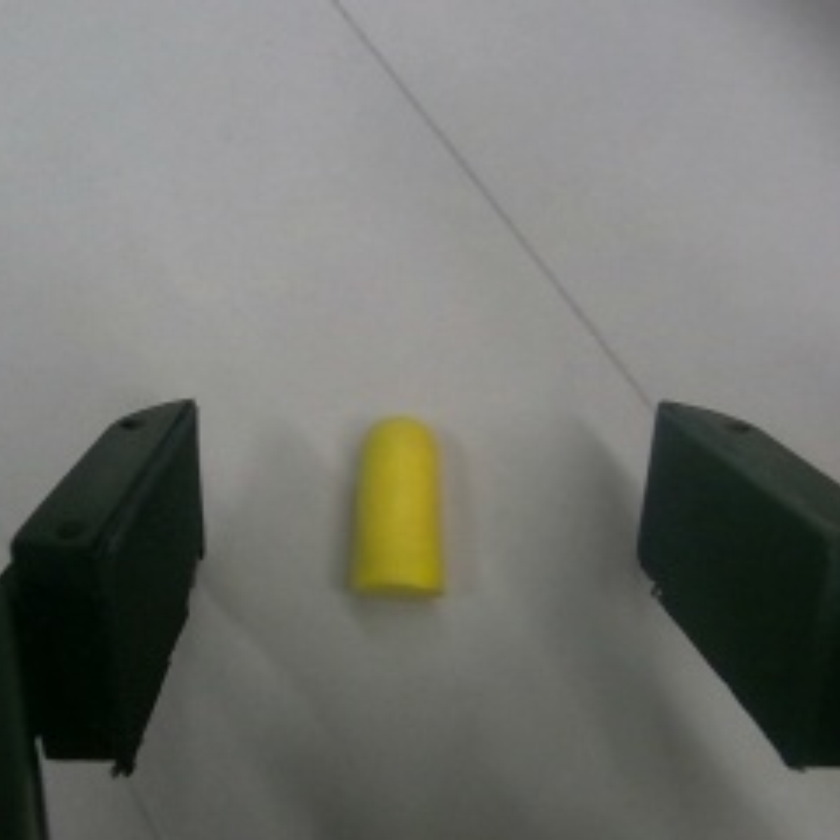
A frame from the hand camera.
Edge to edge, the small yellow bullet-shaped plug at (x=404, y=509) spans twelve millimetres.
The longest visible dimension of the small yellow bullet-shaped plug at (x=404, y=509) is twenty-four millimetres.
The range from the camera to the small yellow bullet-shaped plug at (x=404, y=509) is one hundred one millimetres.
